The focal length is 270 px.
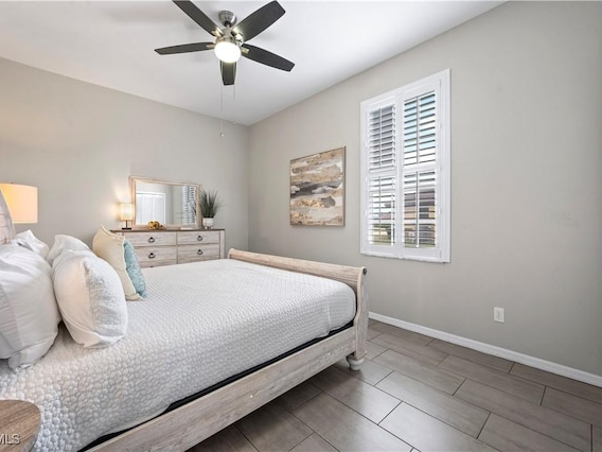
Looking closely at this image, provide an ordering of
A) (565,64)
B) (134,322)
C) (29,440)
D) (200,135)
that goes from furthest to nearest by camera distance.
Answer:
(200,135), (565,64), (134,322), (29,440)

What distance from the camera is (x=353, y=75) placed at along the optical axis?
3327mm

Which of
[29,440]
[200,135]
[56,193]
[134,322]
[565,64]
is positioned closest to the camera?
[29,440]

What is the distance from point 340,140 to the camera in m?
3.50

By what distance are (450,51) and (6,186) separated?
13.3ft

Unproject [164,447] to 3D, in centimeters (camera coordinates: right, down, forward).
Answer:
(-55, 88, 105)

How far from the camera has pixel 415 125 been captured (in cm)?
281

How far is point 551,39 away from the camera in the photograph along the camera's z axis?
211 centimetres

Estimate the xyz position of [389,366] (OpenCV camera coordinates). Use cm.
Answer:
(67, 108, 213)

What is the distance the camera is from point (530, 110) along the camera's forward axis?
2187mm

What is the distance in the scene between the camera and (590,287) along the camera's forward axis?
197 cm

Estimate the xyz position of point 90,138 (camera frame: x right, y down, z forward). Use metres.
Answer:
(-2.65, -1.10, 3.27)

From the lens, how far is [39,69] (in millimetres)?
2915

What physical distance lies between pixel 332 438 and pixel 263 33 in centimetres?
312

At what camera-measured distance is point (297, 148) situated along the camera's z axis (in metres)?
4.06

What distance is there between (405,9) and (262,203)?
3.17 m

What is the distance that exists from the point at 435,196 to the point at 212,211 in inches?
122

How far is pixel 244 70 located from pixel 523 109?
270 cm

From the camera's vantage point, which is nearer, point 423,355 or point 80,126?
point 423,355

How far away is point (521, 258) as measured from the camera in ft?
7.35

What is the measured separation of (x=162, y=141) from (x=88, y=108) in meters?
0.91

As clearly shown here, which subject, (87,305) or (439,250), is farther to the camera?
(439,250)

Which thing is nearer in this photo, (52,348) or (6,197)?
(52,348)
